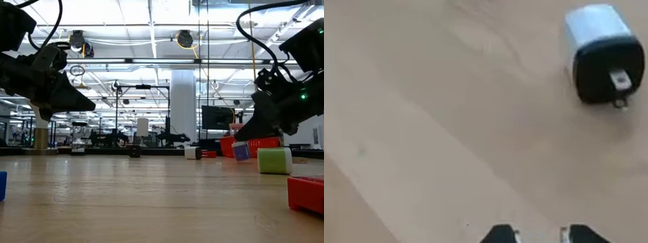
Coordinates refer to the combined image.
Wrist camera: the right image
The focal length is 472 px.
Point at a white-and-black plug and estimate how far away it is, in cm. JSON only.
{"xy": [605, 51], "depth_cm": 19.1}
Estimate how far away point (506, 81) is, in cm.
22.6
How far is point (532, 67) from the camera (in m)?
0.232
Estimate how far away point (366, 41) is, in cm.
25.8
